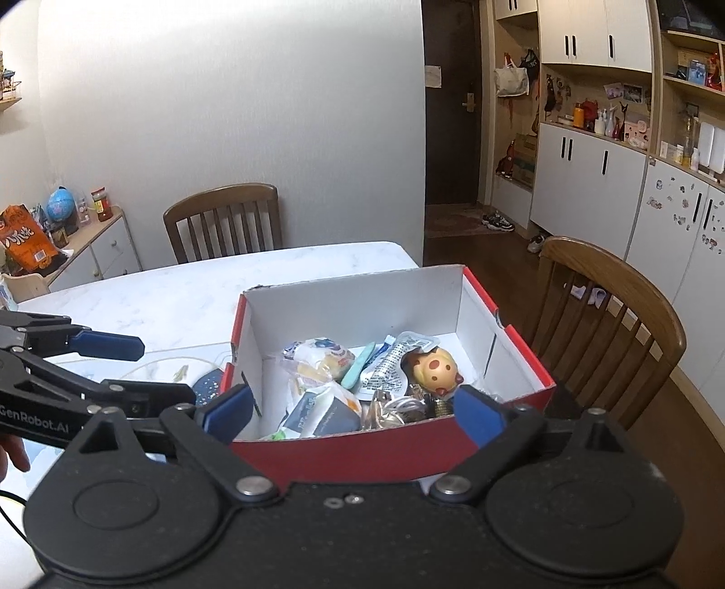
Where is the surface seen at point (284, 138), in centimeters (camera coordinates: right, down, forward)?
(-26.7, -64.5, 113.4)

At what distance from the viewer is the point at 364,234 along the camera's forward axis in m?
1.42

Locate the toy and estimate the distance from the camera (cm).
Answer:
[437,369], 34.2 cm

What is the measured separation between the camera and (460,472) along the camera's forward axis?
60mm

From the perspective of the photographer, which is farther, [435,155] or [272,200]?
[435,155]

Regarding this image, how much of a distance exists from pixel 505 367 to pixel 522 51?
322.1 centimetres

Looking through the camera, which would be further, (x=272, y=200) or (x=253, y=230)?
(x=253, y=230)

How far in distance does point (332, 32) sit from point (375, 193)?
2.261 feet

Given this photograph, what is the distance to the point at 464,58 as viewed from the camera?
7.418ft

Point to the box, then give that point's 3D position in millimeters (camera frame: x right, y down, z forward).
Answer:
(354, 446), at (-1, 101, 236)

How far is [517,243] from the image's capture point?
96.69 inches

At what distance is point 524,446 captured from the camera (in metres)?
0.07

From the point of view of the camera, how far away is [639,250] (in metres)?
1.33

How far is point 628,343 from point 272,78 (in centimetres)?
135.7

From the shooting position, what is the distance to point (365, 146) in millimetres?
1204

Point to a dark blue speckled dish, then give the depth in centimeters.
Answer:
(206, 385), 41.0 centimeters

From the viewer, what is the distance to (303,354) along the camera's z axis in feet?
1.20

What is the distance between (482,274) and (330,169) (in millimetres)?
1313

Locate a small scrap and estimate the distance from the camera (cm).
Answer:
[181,372], 43.1 cm

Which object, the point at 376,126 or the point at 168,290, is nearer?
the point at 168,290

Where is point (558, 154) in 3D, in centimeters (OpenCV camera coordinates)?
(139.8, -106.6, 182.7)
